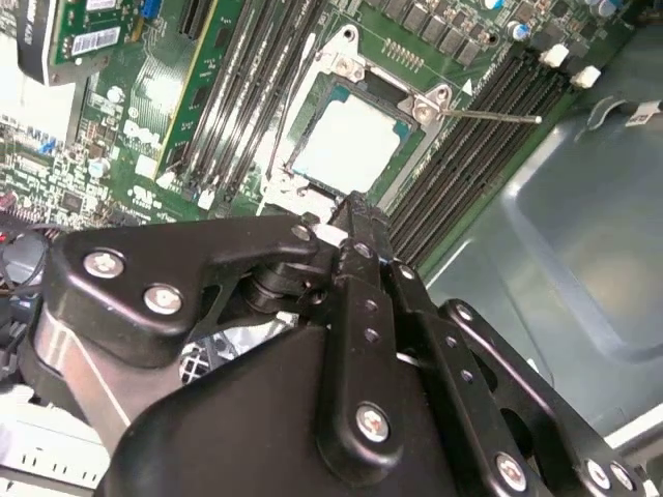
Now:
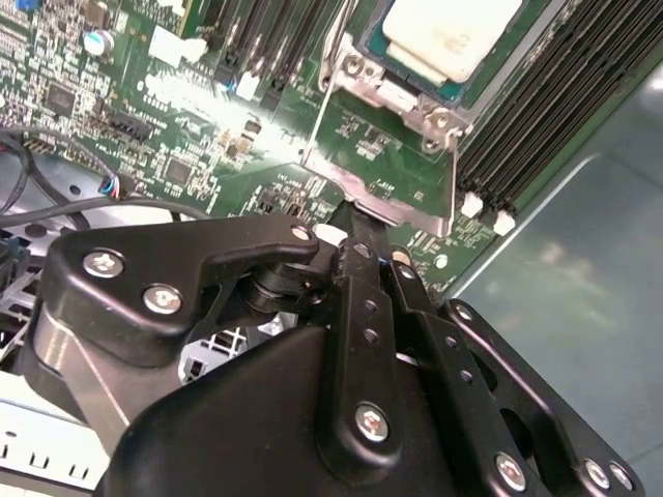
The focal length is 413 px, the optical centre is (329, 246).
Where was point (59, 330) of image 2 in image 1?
on the gripper
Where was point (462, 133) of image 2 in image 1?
hidden
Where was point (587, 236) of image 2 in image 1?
hidden
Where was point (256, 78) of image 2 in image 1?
[212, 193]
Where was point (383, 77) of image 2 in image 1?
[307, 187]
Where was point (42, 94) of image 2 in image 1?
[59, 199]
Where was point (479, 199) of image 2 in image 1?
hidden
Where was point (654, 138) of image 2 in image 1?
[502, 234]
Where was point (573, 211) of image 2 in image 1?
[455, 281]
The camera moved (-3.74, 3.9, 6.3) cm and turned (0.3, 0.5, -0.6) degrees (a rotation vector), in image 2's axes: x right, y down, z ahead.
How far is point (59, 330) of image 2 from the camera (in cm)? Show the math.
In image 1: it moves with the camera, so can't triangulate
Depth ≈ 6.7 cm
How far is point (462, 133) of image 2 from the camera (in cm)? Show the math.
In image 1: hidden, so can't triangulate
Depth ≈ 18.9 cm
